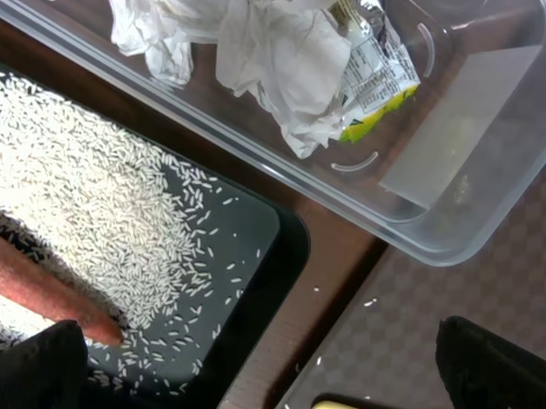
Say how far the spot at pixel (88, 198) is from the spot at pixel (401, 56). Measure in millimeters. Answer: About 197 mm apart.
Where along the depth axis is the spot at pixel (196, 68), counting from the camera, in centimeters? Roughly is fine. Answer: Around 21 cm.
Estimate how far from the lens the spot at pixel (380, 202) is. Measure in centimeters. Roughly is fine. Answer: I'd estimate 25 cm.
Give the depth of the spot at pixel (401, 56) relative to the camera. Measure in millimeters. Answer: About 210 mm from the camera.
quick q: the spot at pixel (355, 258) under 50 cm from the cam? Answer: yes
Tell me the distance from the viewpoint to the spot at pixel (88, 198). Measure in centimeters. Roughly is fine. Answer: The spot at pixel (88, 198) sits about 22 cm away.
